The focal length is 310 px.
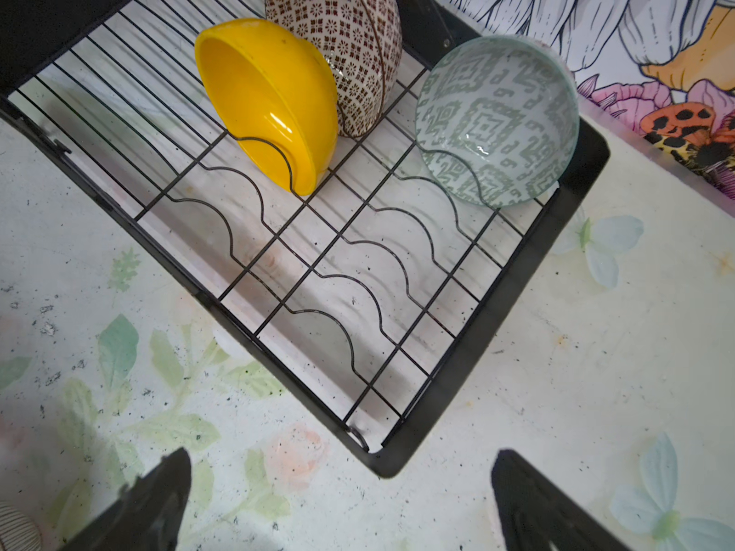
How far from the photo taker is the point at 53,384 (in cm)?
21.4

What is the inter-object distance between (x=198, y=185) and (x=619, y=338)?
401 millimetres

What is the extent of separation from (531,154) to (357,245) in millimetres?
158

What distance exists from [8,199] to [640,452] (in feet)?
1.89

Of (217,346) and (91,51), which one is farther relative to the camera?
(91,51)

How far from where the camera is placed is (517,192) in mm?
266

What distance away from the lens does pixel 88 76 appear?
0.26 metres

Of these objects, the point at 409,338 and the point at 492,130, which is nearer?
the point at 409,338

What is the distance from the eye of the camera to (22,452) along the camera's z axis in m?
0.20

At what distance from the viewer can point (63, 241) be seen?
0.24 m

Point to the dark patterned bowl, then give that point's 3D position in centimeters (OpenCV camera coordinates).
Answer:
(354,63), at (-1.0, -13.3, 21.6)

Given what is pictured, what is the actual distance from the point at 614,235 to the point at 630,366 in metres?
0.12

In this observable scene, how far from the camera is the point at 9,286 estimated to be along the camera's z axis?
0.22 meters

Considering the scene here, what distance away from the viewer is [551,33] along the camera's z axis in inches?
14.05

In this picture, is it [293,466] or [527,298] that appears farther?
[527,298]

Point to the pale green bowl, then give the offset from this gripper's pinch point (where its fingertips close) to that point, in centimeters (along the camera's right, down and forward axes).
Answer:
(497, 123), offset (11.8, -17.5, 18.9)

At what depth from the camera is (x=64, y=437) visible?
207 mm

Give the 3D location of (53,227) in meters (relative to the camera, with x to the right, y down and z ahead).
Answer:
(-0.264, -0.038, 0.239)

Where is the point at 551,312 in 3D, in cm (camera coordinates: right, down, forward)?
(16.6, 3.3, 29.5)

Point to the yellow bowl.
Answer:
(274,104)
